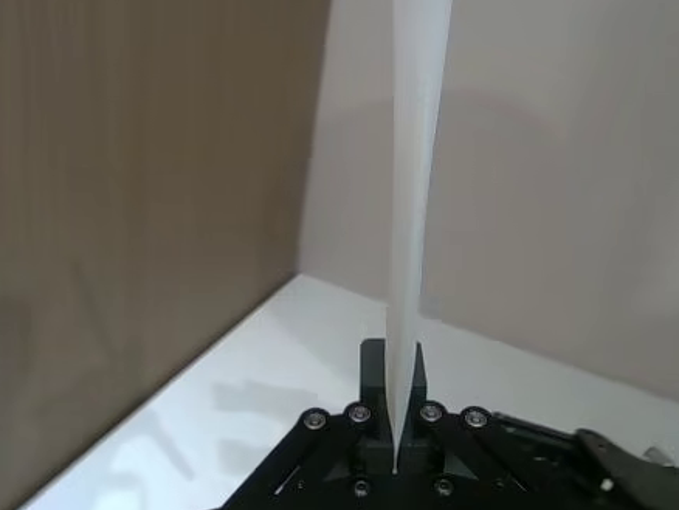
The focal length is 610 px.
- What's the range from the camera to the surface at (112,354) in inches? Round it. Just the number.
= 20
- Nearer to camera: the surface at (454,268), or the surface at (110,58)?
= surface at (110,58)
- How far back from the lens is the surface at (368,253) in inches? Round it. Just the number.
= 28
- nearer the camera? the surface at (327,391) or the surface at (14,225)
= surface at (14,225)
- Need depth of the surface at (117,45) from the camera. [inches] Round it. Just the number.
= 15
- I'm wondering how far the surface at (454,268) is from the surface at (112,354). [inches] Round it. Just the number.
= 14
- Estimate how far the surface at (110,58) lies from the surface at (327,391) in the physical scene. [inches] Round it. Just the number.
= 14
